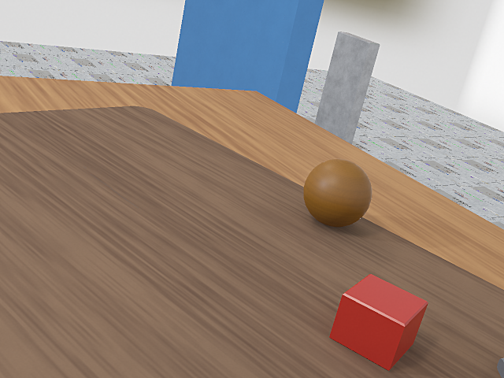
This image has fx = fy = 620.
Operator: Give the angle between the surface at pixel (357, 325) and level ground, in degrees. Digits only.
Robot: 90
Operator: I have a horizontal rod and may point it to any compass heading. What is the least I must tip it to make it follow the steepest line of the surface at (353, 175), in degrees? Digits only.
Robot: 35
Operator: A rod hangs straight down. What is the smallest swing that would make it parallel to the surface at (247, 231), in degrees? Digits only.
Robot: 90
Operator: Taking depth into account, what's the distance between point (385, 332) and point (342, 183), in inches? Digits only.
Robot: 5
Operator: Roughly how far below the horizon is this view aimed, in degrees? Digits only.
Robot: 21
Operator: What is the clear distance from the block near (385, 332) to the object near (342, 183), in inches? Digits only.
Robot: 3
